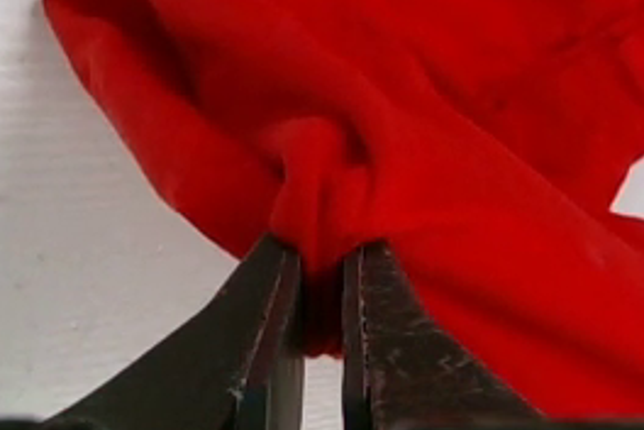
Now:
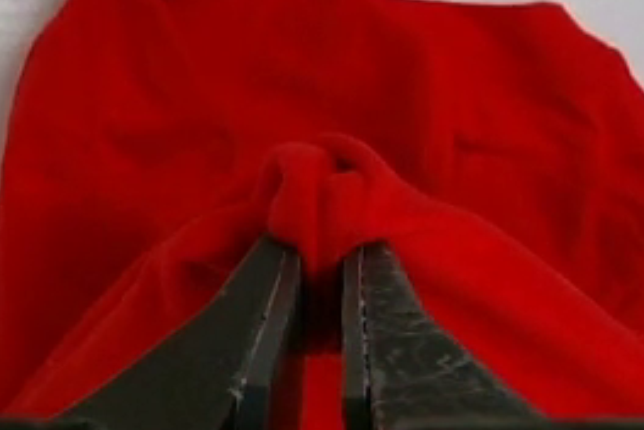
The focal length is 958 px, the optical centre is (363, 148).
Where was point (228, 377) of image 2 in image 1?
on the gripper
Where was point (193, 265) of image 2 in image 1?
moved
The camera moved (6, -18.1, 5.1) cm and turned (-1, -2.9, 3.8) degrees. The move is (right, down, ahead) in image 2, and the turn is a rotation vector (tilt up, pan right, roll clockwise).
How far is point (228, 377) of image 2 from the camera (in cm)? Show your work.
In image 1: it moves with the camera, so can't triangulate
Depth by eye ≈ 8.9 cm
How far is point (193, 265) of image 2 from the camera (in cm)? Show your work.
In image 1: it moved, so can't triangulate
Depth by eye ≈ 13.5 cm
